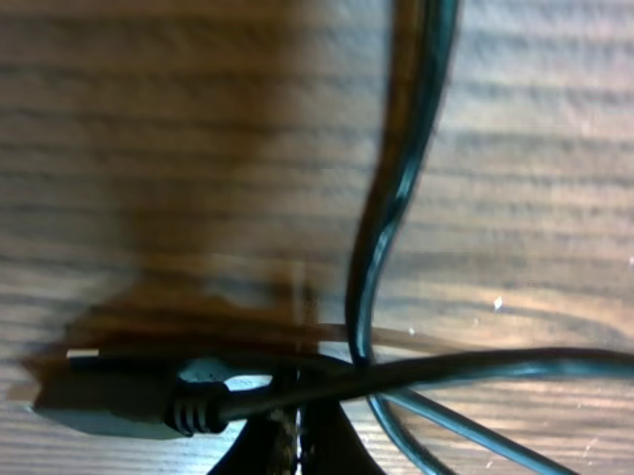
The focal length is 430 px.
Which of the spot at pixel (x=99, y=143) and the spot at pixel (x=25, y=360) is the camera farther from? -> The spot at pixel (x=25, y=360)
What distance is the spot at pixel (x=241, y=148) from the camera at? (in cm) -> Roughly 6.9 centimetres
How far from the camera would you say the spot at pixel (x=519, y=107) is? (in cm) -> Roughly 7.1 centimetres
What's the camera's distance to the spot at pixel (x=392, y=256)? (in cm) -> Roughly 8.4 centimetres
